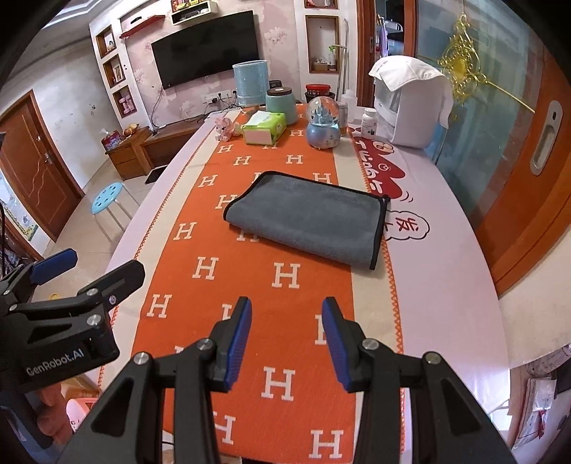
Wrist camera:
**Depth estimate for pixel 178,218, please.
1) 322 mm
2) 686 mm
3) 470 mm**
3

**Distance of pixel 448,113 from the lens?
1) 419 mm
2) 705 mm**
1

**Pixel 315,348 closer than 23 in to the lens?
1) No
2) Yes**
2

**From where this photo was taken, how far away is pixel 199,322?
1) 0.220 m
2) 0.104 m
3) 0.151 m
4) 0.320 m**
4

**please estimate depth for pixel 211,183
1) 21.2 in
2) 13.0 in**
1

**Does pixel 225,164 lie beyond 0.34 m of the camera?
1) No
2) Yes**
2

